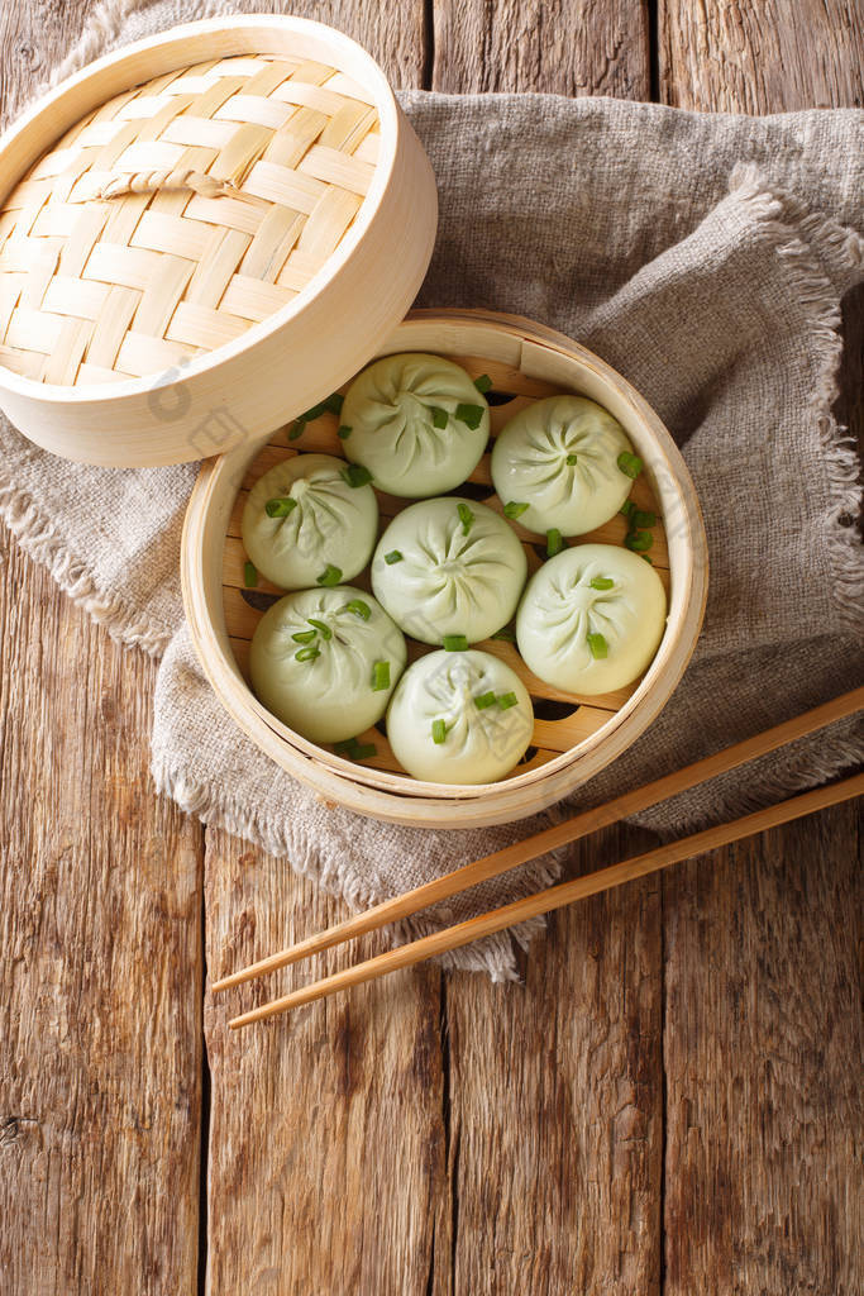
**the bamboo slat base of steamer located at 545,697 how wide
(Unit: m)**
0.153 m

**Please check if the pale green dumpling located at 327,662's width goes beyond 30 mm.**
Yep

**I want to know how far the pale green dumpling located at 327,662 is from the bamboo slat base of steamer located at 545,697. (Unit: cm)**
7.6 cm

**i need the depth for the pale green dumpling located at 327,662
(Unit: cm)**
46.7 cm

